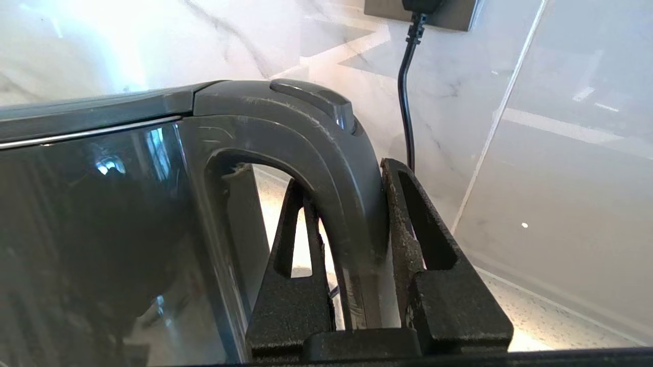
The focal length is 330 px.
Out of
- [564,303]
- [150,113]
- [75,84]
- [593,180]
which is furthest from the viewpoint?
[75,84]

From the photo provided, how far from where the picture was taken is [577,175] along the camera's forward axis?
11.77 inches

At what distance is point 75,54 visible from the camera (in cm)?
45.9

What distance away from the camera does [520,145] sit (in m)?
0.315

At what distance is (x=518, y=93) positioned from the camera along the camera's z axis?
0.965 ft

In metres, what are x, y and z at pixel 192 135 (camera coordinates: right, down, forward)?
(-0.050, -0.019, 0.123)

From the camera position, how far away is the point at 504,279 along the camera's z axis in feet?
1.310

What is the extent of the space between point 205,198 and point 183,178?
0.011m

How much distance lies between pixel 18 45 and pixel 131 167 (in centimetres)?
44.9

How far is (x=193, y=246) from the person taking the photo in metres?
0.134

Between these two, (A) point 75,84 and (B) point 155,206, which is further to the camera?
(A) point 75,84

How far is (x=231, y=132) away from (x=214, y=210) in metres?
0.034

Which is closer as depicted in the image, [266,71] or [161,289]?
[161,289]

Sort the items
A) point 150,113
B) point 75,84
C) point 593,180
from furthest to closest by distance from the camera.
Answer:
point 75,84 → point 593,180 → point 150,113

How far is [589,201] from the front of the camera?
303 millimetres

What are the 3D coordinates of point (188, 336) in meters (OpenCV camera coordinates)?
(-0.060, 0.065, 0.144)

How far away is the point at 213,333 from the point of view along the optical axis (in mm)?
147

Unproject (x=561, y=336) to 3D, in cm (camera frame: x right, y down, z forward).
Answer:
(25.1, 16.0, 35.2)

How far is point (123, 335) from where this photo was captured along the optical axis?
13.8 cm

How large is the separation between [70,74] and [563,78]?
59.2 cm

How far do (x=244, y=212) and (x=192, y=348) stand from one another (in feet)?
0.210

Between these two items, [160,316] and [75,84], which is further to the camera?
[75,84]

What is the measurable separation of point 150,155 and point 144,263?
4.4 cm
